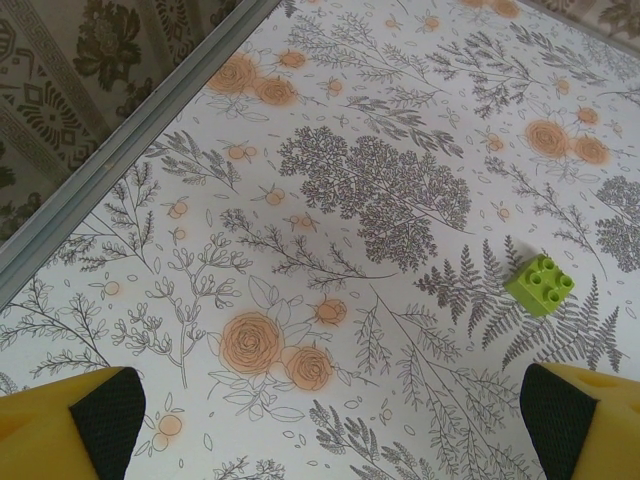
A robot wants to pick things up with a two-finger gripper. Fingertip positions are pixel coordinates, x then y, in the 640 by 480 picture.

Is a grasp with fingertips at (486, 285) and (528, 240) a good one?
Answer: No

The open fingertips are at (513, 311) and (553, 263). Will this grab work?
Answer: Yes

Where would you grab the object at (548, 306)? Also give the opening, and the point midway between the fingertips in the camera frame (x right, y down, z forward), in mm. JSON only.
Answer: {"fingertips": [[510, 330], [556, 246]], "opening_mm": 81, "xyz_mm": [155, 34, 283]}

